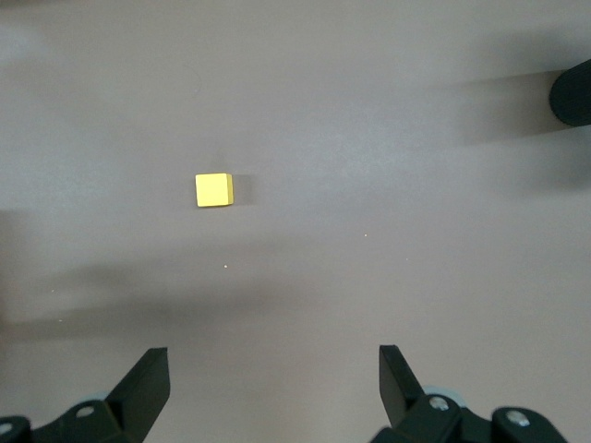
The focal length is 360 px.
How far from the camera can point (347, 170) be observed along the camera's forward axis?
600mm

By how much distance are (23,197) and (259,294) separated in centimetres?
44.3

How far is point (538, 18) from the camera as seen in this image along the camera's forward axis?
1.882ft

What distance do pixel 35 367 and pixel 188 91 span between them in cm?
56.6

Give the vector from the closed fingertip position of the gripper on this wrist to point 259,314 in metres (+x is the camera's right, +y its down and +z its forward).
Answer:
(-0.055, 0.100, 0.461)

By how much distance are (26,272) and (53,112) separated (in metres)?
0.285

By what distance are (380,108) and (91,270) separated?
57.1 centimetres

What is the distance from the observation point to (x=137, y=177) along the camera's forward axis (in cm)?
60.9

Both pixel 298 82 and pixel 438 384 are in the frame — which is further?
pixel 438 384

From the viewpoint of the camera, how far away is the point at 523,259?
0.607 metres

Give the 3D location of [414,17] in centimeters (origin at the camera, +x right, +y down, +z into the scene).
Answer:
(19.0, -33.4, 57.7)

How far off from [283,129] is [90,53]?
0.346 meters

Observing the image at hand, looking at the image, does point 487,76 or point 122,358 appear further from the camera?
point 122,358

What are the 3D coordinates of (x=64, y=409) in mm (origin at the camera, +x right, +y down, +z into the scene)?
(-427, 341, 647)

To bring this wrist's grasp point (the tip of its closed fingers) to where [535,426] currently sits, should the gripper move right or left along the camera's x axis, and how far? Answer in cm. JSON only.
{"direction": "right", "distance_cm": 7.2}

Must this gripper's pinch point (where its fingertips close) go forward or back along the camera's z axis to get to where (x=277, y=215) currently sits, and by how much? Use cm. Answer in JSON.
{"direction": "forward", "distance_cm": 44.6}

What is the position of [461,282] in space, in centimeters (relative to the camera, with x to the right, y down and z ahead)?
(28.2, 10.3, 61.3)

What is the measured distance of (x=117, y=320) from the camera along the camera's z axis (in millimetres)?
631

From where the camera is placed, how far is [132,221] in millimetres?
615

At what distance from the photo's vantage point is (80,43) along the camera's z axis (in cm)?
59.1

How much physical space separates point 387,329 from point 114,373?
49.4cm

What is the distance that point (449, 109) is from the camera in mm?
589

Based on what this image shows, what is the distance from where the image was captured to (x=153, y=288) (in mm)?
625

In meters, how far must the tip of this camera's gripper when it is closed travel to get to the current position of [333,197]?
0.458
